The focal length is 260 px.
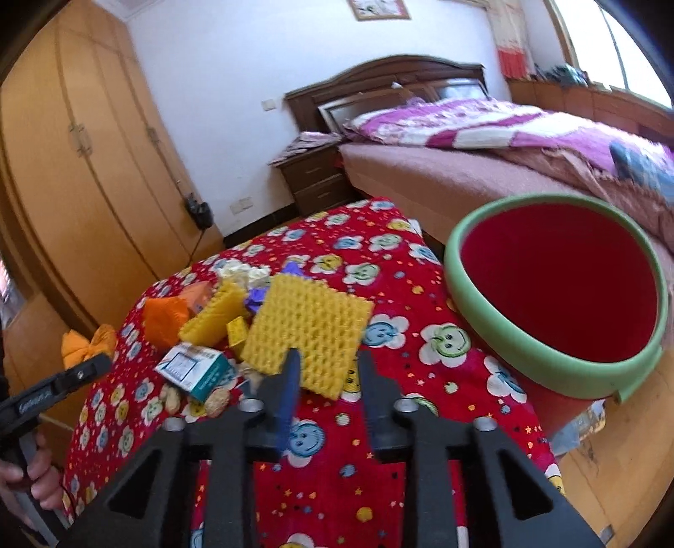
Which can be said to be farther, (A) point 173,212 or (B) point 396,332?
(A) point 173,212

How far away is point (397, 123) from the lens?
4.356ft

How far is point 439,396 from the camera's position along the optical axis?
0.469 ft

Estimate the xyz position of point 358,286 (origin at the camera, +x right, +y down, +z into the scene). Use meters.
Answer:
(0.026, -0.002, 0.253)

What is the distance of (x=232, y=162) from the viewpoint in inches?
67.26

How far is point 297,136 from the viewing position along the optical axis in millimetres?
1743

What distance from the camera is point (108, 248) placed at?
0.59m

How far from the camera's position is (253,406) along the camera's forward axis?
2.91 inches

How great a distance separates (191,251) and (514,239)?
1415mm

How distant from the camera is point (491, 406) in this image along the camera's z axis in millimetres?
120

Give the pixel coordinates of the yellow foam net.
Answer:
(310, 333)

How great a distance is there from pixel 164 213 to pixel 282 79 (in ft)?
4.42

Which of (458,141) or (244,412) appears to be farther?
(458,141)

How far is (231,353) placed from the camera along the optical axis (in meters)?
0.24

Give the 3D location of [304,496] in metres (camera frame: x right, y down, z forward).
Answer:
(-0.016, 0.125, 0.118)

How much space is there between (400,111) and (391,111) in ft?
0.22

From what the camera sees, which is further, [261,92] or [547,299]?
[261,92]

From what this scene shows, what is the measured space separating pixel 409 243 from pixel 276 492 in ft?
0.86
